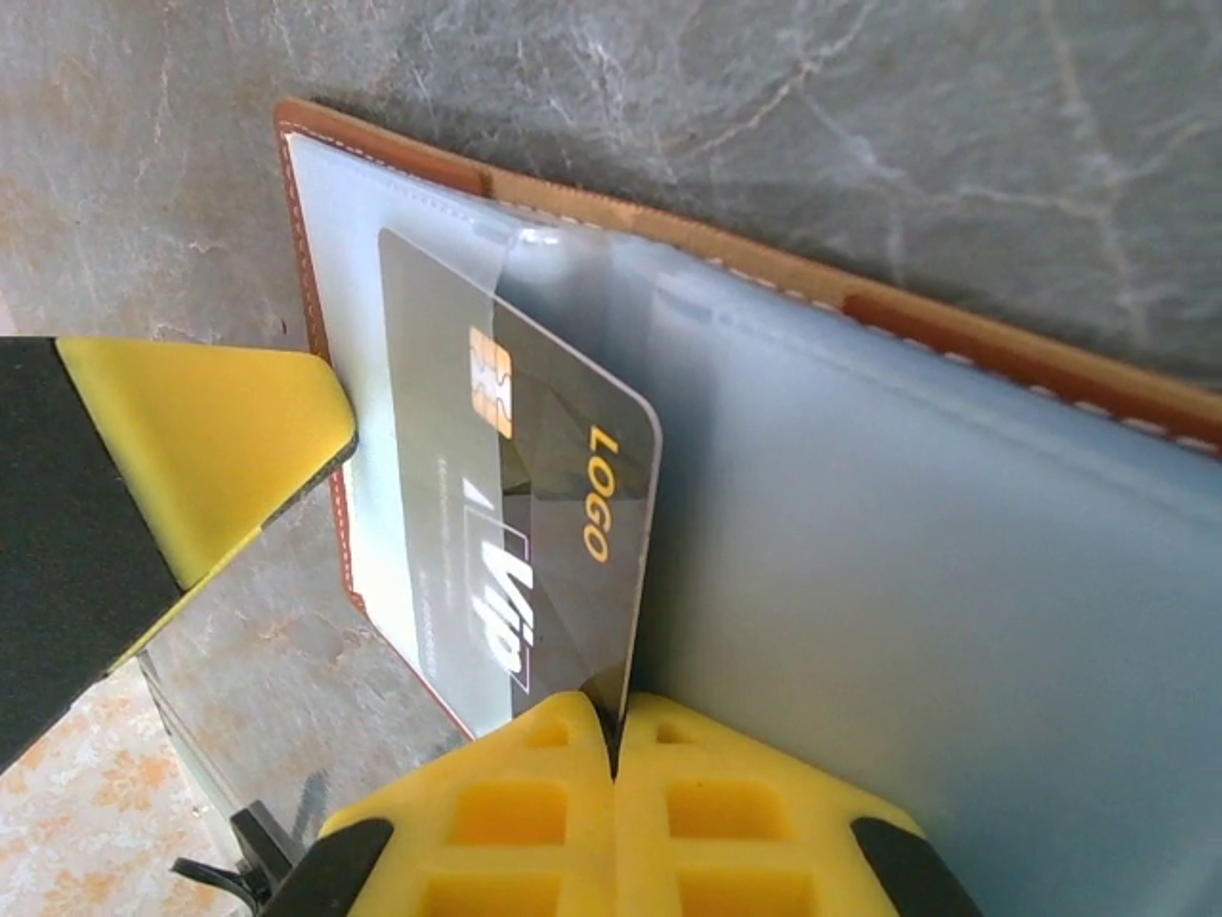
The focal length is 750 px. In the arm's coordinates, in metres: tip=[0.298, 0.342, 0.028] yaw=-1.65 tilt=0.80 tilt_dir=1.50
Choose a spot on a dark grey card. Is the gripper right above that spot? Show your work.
Dark grey card: at (518, 554)
Going straight down, the gripper lands at: (673, 693)
Gap right in the image ≈ -0.017 m
Gap up in the image ≈ 0.020 m
Image right, in the arm's axes = (cos(yaw), sin(yaw)) = (cos(-1.65), sin(-1.65)) = (-0.079, -0.997)
Image up, in the arm's axes = (-sin(yaw), cos(yaw)) = (0.997, -0.079)
Move = gap right × image right + gap up × image up = -0.017 × (-0.079, -0.997) + 0.020 × (0.997, -0.079) = (0.021, 0.015) m
New position = tip + move = (0.298, 0.342) + (0.021, 0.015) = (0.319, 0.357) m
Length of the move = √(0.021² + 0.015²) = 0.026 m
Lined up (within 0.02 m)? 0.026 ≥ 0.02, so no
